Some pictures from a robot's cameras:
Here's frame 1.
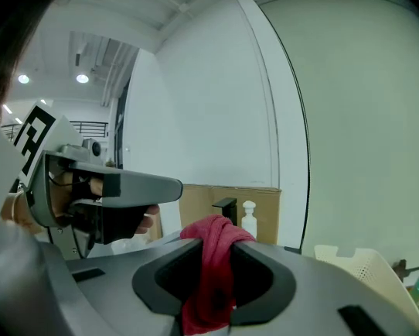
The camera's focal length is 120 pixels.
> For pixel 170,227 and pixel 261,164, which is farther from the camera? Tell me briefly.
The more distant is pixel 170,227.
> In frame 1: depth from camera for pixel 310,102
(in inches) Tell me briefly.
Around 16.6 inches.
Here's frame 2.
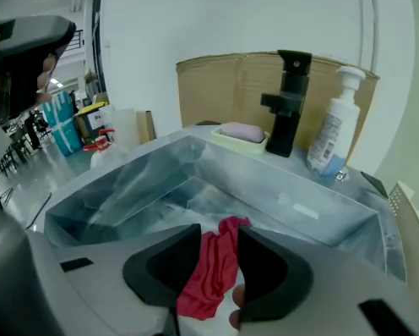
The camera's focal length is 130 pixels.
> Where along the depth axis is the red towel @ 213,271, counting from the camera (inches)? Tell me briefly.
It's about 6.0 inches away.
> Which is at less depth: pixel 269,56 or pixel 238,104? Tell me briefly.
The nearer one is pixel 269,56.
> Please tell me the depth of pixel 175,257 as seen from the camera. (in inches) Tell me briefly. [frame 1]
2.5 inches.
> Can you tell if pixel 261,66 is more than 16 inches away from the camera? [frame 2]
no
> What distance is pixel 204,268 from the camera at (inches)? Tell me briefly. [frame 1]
The camera is 3.3 inches from pixel 204,268.
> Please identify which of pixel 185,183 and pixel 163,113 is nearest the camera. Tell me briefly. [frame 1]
pixel 185,183
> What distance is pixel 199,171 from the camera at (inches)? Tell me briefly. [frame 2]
Somewhere near 14.2 inches.
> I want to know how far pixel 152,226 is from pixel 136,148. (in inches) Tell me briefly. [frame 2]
approx 6.8 inches
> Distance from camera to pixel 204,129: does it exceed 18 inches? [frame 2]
no
